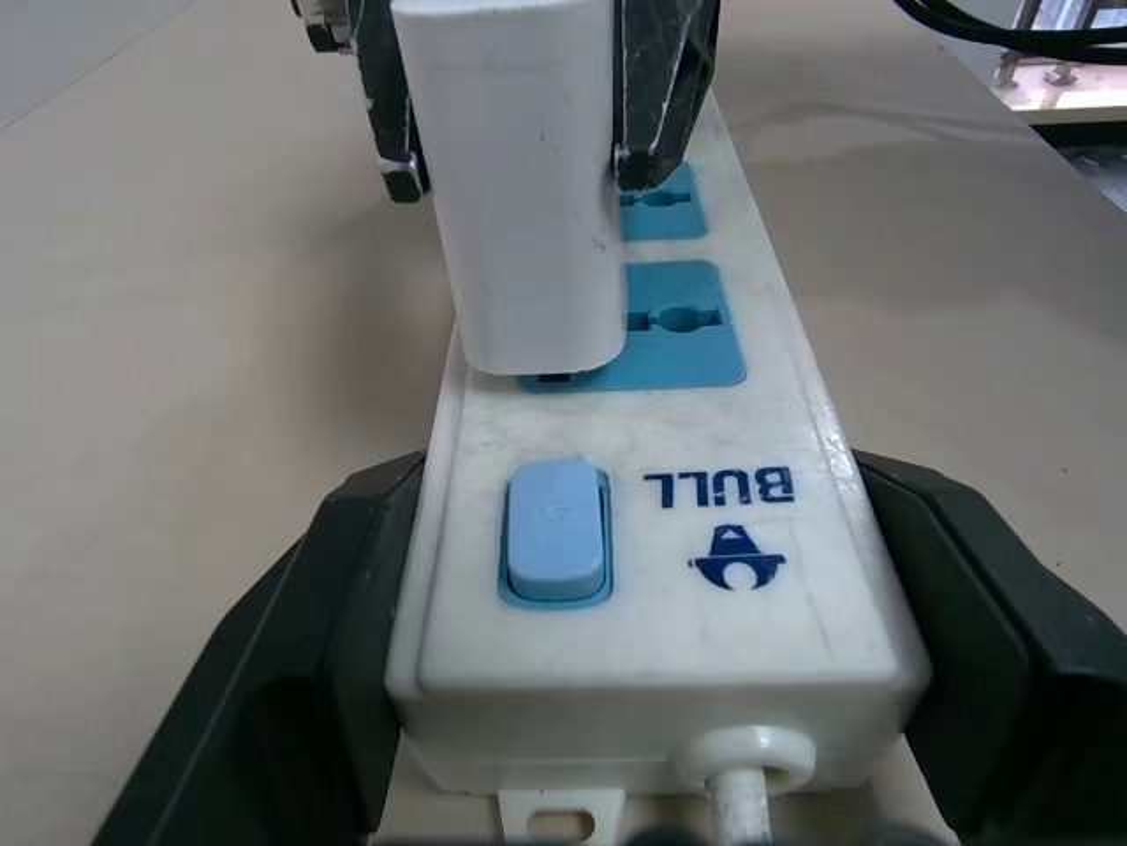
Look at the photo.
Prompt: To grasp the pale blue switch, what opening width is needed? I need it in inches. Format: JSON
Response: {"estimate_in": 0.4}

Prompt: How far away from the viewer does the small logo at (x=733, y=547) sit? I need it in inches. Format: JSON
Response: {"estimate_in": 3.1}

